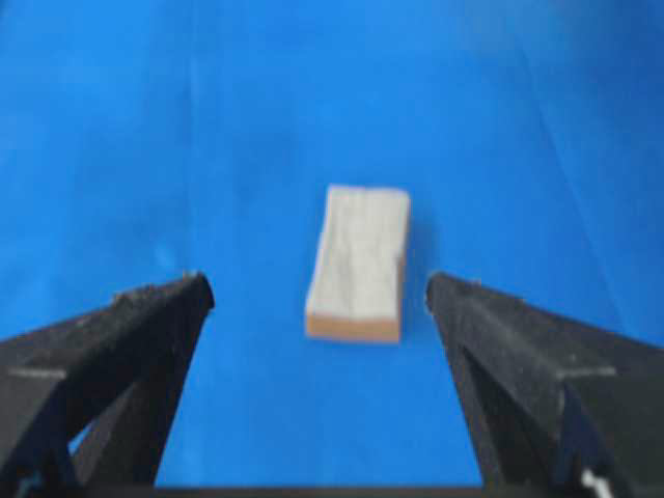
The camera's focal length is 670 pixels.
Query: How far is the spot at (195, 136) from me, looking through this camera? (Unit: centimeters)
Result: 52.2
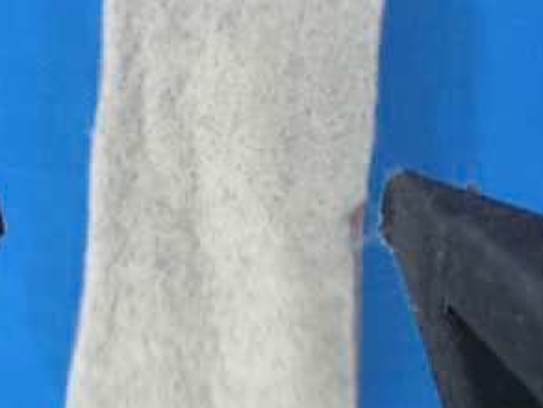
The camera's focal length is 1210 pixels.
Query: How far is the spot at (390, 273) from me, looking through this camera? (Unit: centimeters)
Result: 25.5
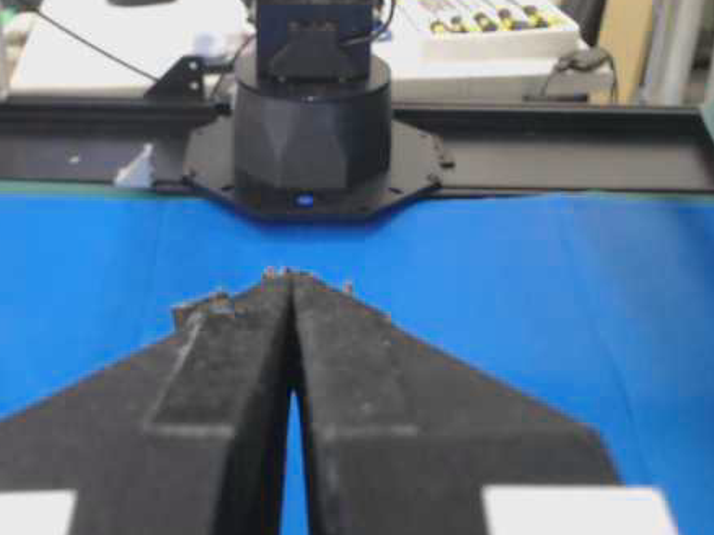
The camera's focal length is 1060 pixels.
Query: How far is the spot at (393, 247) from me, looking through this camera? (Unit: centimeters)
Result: 74.1
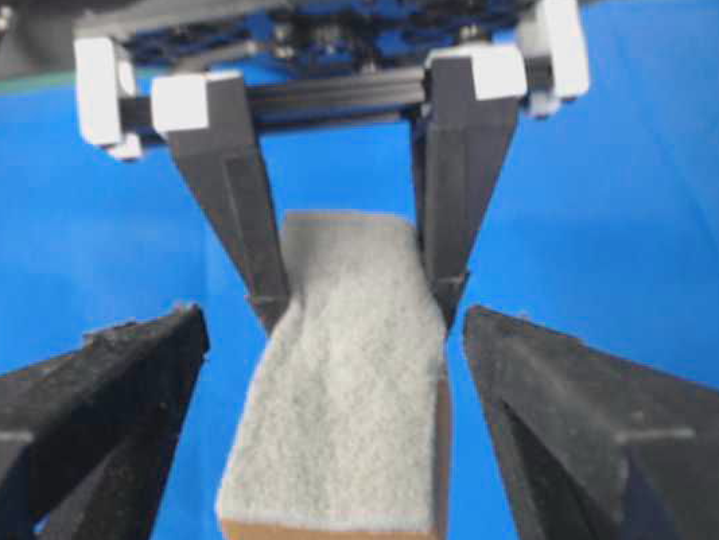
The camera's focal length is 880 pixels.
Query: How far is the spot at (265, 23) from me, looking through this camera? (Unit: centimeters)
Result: 27.9
